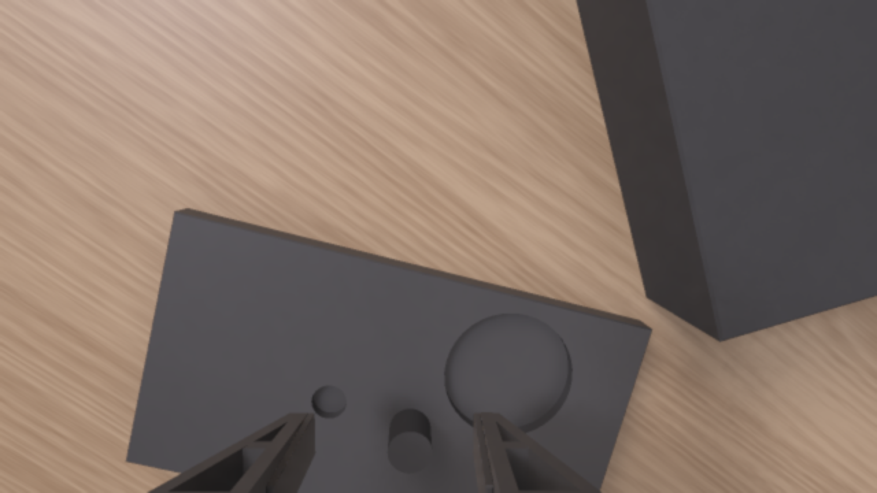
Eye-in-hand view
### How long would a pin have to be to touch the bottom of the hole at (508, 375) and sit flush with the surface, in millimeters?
about 5 millimeters

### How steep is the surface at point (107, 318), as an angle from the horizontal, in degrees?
about 0°

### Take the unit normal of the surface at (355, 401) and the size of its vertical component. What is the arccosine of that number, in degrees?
about 0°

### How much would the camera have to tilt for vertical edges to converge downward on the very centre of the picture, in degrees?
about 9°

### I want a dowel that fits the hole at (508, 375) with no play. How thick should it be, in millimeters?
about 41 millimeters

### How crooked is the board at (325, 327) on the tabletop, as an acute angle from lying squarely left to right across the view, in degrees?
about 15°

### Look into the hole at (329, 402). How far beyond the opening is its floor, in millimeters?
about 4 millimeters

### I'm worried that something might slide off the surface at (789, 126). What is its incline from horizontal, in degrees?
about 0°

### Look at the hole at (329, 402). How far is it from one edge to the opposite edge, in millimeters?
about 11 millimeters

